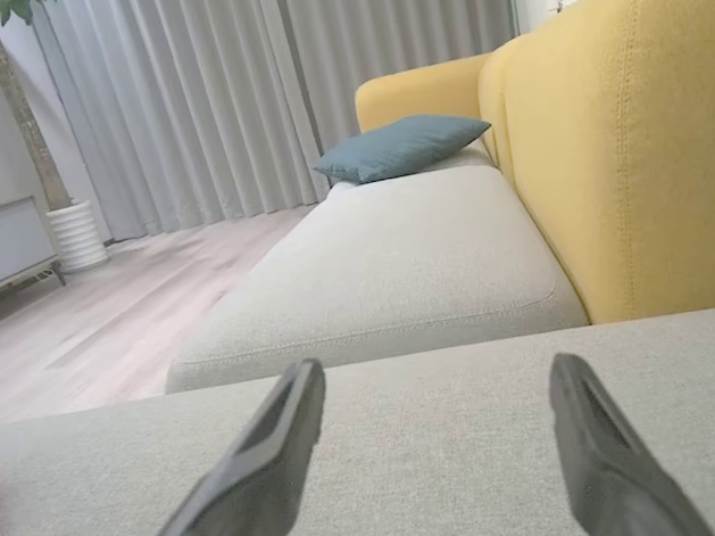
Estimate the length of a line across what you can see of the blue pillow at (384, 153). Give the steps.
Physical span ≈ 51.4 cm
Opposite edges: (327, 176), (475, 119)
Span in pixels = sqrt((475 - 327)^2 + (176 - 119)^2) = 159 px
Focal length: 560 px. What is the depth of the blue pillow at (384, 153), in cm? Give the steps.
Depth = focal length * physical span / span in pixels = 560 * 51.4 / 159 = 181.0 cm
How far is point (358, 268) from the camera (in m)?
0.81
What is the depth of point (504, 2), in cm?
337.5
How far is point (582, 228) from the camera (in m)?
0.68
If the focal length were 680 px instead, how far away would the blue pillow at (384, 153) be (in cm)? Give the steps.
Depth = focal length * physical span / span in pixels = 680 * 51.4 / 159 = 219.8 cm
